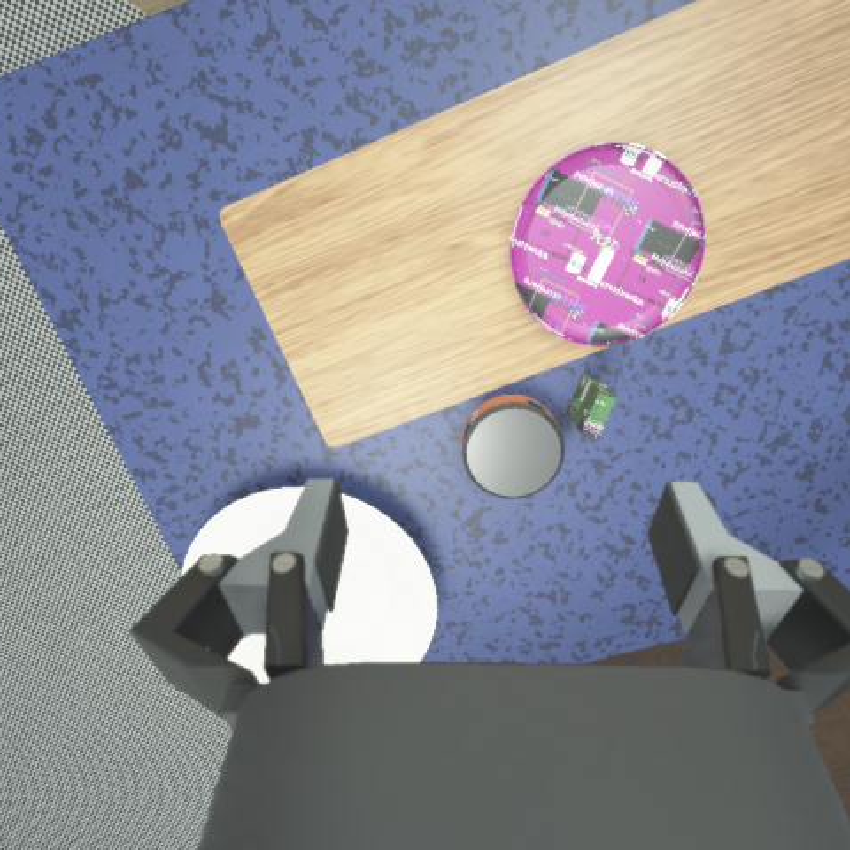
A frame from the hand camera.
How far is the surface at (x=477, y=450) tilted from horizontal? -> about 1°
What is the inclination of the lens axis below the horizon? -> about 73°
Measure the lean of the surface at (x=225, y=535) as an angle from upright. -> about 58°
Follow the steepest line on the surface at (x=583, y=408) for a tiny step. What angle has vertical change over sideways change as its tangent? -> about 89°
